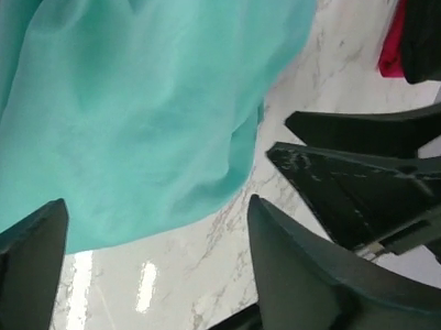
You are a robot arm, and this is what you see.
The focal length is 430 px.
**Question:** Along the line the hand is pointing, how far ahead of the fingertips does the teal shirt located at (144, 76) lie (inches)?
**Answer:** Roughly 2.9 in ahead of the tips.

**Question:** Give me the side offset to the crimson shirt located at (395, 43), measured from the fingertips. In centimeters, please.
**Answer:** It comes to 24.6 cm to the right.

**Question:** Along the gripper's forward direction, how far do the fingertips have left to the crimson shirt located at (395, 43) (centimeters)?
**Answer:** About 28.9 cm.

